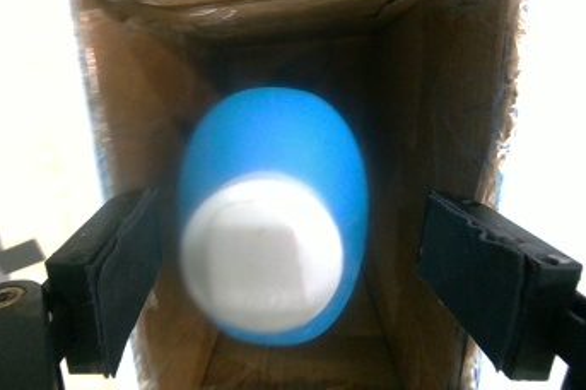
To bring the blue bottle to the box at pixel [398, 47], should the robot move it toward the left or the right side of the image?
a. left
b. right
b. right
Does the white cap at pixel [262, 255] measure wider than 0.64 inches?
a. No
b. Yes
b. Yes
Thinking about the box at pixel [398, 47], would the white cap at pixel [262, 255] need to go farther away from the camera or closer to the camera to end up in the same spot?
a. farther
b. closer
a. farther
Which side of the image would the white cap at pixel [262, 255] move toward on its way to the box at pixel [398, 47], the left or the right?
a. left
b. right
b. right
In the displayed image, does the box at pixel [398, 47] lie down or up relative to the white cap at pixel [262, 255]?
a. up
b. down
a. up
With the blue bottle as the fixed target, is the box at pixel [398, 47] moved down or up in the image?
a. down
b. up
a. down
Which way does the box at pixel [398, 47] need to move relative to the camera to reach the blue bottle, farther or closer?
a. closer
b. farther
a. closer
